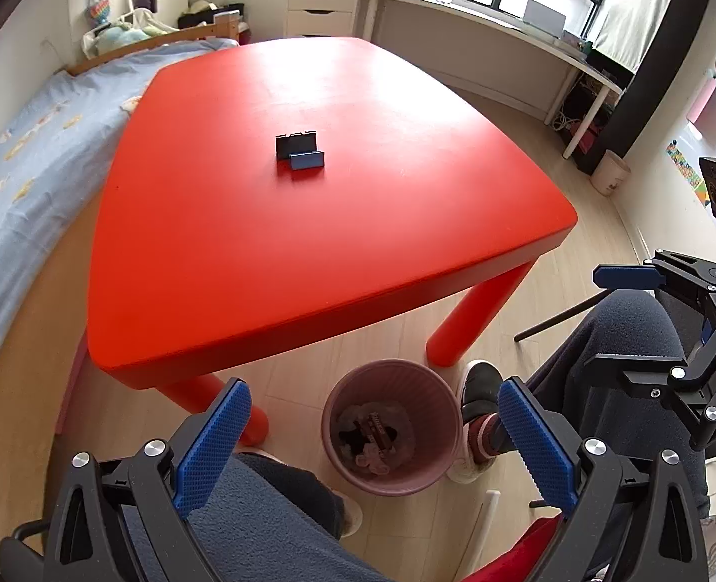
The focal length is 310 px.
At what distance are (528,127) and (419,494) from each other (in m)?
2.042

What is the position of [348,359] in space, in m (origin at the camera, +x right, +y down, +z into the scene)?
(-0.021, 0.153, 0.675)

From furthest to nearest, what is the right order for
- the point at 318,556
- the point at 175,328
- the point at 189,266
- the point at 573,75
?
the point at 573,75, the point at 189,266, the point at 175,328, the point at 318,556

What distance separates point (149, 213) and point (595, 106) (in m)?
1.912

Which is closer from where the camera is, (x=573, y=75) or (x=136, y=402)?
(x=136, y=402)

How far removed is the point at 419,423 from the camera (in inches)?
21.42

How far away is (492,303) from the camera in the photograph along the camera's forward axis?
18.29 inches

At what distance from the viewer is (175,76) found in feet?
1.380

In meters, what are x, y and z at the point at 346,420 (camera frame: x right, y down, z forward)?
(-0.026, 0.258, 0.579)

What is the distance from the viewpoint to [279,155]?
27.1 cm

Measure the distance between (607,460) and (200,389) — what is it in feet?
1.155

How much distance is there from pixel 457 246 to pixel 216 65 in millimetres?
597

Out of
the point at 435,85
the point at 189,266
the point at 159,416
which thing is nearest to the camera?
the point at 189,266

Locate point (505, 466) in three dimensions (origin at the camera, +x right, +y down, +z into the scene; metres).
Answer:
(0.335, 0.404, 0.565)

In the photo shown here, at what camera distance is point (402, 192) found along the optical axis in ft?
0.879

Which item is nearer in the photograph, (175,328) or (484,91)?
(175,328)

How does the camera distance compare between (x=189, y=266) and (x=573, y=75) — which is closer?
(x=189, y=266)

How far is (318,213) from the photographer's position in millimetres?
242

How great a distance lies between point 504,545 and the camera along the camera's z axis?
45.9 cm

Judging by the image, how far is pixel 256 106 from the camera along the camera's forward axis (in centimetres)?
34.1

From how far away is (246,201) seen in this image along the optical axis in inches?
9.55

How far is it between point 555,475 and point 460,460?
0.569 m

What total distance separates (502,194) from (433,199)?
0.088 meters
